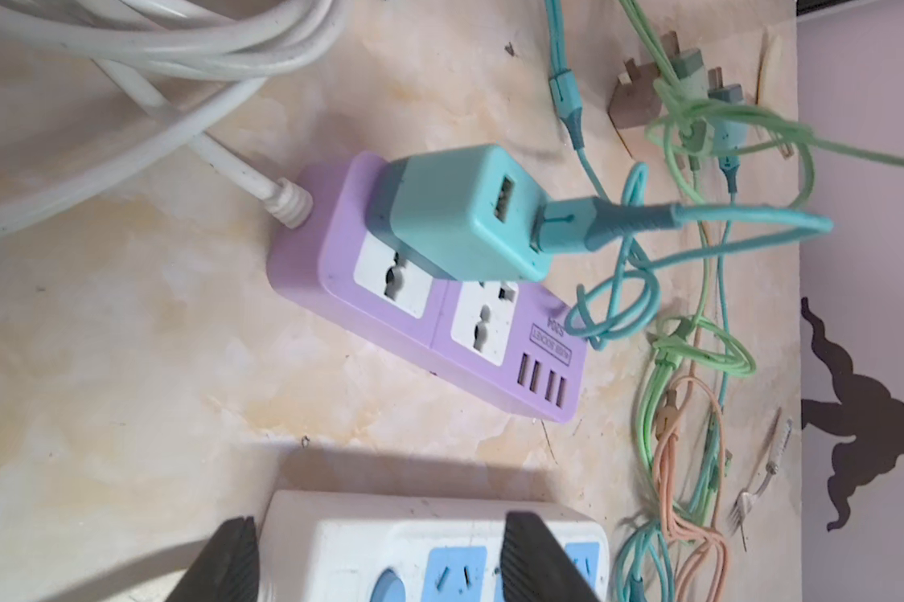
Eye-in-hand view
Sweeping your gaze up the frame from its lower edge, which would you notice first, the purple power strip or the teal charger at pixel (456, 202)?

the purple power strip

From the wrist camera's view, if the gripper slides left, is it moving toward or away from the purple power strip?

away from

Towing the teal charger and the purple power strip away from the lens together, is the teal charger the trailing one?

yes

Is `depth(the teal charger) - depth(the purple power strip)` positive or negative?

negative

